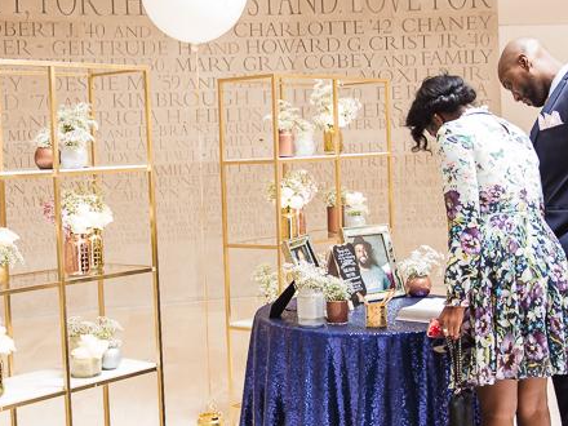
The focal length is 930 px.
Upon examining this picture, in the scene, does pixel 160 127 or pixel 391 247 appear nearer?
pixel 391 247

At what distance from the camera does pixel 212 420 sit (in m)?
4.52

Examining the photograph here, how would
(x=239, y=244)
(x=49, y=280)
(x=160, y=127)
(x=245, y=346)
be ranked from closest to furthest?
(x=49, y=280) → (x=239, y=244) → (x=245, y=346) → (x=160, y=127)

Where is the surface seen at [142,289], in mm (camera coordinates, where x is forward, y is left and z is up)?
(9107, 1393, -756)

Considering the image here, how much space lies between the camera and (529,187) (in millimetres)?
3104

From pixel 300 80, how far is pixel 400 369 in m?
2.28

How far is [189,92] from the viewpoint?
9391mm

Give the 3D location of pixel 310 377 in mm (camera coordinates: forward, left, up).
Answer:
(3365, -91, -588)

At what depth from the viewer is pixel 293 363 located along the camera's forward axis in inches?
135

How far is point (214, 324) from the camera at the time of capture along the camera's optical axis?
26.0 feet

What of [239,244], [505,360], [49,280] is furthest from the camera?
[239,244]

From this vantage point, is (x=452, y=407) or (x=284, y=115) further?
(x=284, y=115)

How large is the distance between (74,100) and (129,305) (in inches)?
81.3

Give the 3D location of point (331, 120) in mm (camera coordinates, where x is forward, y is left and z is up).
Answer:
(5243, -258, 515)

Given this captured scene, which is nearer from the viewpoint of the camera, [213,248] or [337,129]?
[337,129]

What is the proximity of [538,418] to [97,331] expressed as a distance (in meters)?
1.78

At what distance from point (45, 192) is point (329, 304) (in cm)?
571

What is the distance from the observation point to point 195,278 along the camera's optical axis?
9.38 metres

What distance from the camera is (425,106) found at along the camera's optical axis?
127 inches

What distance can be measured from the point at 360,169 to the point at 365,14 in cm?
163

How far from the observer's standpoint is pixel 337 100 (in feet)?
17.5

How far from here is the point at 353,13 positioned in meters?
9.80

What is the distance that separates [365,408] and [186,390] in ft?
8.86
